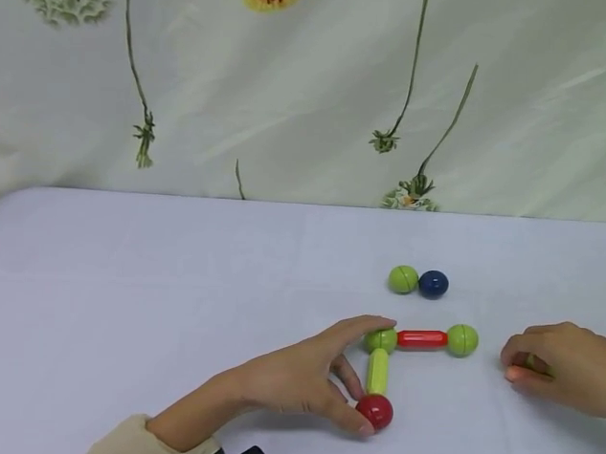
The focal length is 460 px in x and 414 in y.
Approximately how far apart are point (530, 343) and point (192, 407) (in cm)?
29.1

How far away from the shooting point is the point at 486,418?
411 mm

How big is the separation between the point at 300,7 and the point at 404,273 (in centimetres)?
32.0

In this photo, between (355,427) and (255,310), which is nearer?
(355,427)

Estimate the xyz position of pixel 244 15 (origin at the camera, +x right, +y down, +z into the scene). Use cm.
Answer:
(-5.5, -23.3, 48.8)

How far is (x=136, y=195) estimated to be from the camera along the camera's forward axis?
70.2cm

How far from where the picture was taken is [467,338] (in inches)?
17.61

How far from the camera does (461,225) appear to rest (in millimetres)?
623

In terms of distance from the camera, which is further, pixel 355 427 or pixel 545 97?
pixel 545 97

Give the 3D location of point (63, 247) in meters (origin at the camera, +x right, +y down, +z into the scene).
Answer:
(-0.279, 0.028, 0.608)

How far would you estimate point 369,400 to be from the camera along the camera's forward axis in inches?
16.05

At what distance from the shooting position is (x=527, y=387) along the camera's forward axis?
0.42 meters

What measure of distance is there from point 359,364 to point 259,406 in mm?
127

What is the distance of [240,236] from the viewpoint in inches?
24.14

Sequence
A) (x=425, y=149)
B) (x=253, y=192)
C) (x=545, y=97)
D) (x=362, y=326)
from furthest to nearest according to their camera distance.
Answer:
(x=253, y=192) → (x=425, y=149) → (x=545, y=97) → (x=362, y=326)

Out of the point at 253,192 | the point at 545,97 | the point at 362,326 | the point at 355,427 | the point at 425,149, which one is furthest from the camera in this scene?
the point at 253,192

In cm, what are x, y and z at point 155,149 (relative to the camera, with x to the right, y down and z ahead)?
(-18.3, -10.9, 63.8)

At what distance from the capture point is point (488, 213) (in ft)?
2.08

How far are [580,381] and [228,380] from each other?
0.916 ft

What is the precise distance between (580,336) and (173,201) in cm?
54.2

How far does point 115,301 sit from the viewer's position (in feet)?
1.76

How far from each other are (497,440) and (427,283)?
0.20m

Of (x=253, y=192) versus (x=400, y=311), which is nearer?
(x=400, y=311)
